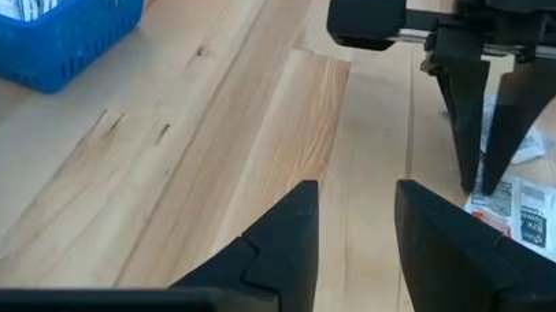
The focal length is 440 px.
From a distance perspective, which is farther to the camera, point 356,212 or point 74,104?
point 74,104

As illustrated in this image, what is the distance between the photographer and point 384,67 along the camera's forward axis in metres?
0.324

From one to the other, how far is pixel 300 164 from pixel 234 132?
0.147ft

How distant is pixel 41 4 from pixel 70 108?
0.197 ft

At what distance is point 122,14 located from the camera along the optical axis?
11.74 inches

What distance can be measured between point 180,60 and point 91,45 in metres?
0.055

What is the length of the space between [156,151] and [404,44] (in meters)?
0.213

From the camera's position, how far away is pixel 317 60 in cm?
32.3

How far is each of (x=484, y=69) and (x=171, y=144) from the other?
0.177m

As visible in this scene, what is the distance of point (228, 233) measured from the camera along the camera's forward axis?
0.733 feet

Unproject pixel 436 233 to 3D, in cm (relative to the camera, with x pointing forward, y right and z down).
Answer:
(7.7, 2.8, 1.4)

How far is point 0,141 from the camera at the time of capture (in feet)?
0.815

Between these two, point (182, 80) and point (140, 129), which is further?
point (182, 80)

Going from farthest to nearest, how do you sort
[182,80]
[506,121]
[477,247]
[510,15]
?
[182,80], [506,121], [510,15], [477,247]

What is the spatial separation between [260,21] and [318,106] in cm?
10.4

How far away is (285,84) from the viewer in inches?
11.86

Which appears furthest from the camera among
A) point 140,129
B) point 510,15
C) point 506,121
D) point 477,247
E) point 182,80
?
point 182,80

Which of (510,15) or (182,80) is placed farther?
(182,80)

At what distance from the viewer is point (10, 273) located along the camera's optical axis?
7.97 inches

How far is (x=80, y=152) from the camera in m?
0.248

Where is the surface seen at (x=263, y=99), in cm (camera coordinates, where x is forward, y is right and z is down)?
(29.0, -0.9, -3.7)

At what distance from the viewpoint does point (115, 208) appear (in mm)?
228

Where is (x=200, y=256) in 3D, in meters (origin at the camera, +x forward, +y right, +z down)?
(0.215, -0.035, 0.047)
